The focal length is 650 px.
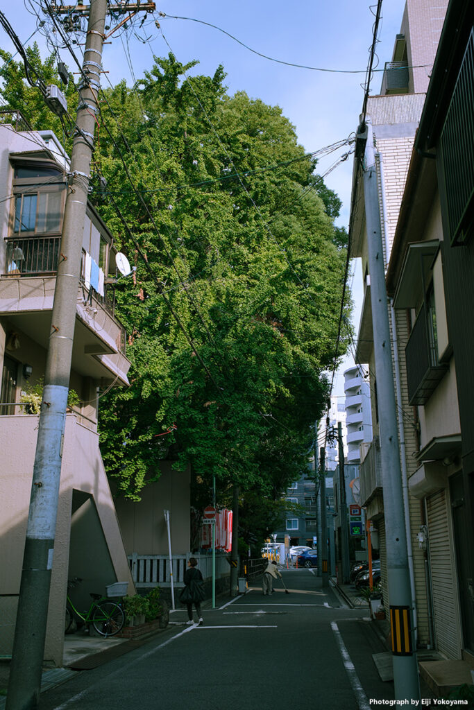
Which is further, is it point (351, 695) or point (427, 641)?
point (427, 641)

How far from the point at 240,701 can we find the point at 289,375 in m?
15.6

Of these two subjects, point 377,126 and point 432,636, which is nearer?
point 432,636

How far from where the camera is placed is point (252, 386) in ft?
68.8

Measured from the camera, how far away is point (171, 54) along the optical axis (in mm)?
25625

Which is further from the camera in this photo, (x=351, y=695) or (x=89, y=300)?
(x=89, y=300)

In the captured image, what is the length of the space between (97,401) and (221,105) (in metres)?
18.4

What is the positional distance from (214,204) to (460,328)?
59.2 ft

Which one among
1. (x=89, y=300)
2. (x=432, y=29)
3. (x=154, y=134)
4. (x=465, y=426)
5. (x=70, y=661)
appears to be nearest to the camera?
(x=465, y=426)

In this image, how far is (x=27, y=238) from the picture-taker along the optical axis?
13555 mm

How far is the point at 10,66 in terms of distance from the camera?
84.3 feet

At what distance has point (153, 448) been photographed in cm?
2145

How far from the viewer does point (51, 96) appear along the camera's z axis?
9016mm

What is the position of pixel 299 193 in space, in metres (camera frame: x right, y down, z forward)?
(2.88, -7.47, 29.73)

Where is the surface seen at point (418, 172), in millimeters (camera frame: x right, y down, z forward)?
(2750, -2766, 9758)

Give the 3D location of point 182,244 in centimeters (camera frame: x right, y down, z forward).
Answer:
(-200, -404, 2356)

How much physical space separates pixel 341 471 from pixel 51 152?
75.3 ft

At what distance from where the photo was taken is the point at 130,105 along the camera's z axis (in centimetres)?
2691

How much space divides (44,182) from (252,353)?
9.68 metres

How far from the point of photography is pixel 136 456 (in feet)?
68.4

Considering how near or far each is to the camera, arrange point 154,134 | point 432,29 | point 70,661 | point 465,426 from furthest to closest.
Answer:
point 154,134 → point 432,29 → point 70,661 → point 465,426

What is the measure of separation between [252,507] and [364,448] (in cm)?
1384

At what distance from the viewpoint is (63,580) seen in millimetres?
11203
